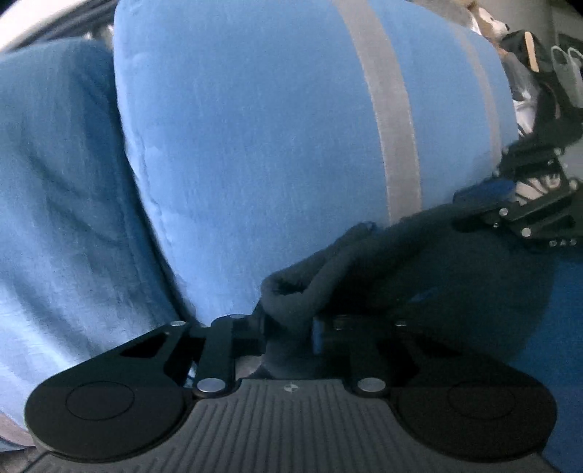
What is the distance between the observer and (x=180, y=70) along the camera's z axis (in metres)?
0.148

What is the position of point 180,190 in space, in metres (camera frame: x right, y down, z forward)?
(-0.073, -0.038, 0.170)

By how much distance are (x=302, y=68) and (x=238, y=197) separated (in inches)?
4.58

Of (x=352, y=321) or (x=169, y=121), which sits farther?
(x=169, y=121)

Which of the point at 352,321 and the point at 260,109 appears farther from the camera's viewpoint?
the point at 260,109

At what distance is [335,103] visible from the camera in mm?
196

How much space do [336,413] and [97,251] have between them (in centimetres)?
17.6

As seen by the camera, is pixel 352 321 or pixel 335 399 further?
pixel 352 321

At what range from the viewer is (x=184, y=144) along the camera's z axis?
16.2 cm

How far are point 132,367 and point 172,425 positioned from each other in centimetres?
2.6

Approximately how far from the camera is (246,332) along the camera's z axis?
0.310 ft

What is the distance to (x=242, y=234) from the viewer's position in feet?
0.638

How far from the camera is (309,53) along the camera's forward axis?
0.180 meters

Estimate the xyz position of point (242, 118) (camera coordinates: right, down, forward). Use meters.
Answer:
(-0.032, -0.090, 0.173)

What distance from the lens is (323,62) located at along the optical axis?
0.186m

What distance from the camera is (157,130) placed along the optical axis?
153 millimetres

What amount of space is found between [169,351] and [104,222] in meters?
0.133
